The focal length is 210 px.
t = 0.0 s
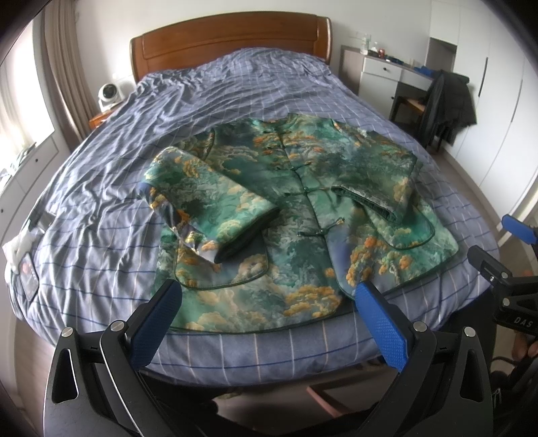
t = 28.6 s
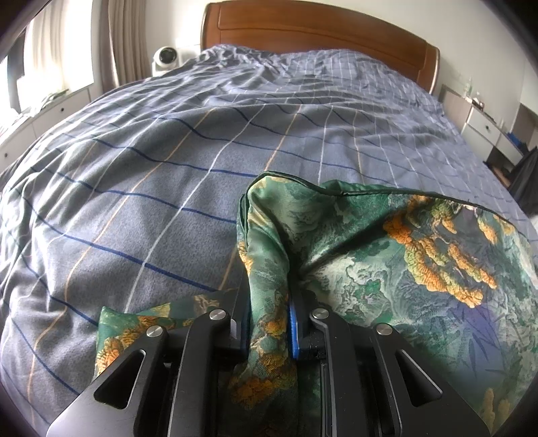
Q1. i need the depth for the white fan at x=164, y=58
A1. 46.2 inches

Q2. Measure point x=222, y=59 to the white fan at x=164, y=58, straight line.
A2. 33.8 inches

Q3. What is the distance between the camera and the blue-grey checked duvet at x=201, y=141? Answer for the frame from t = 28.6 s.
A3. 7.6 inches

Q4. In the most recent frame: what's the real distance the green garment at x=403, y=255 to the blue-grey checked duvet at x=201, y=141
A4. 8.0 inches

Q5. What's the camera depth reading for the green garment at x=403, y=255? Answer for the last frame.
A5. 4.7 inches

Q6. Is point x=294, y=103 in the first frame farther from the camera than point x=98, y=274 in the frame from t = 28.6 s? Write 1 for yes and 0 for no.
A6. 1

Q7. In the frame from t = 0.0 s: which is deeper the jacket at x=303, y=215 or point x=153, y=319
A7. the jacket at x=303, y=215

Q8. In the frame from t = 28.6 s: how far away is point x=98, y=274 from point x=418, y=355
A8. 6.5 inches

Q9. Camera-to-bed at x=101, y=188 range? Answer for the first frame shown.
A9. 17.2 inches

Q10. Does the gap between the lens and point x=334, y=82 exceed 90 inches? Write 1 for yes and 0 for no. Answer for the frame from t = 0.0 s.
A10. 0

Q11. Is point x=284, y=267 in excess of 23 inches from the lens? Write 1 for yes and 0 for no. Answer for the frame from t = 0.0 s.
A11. 0

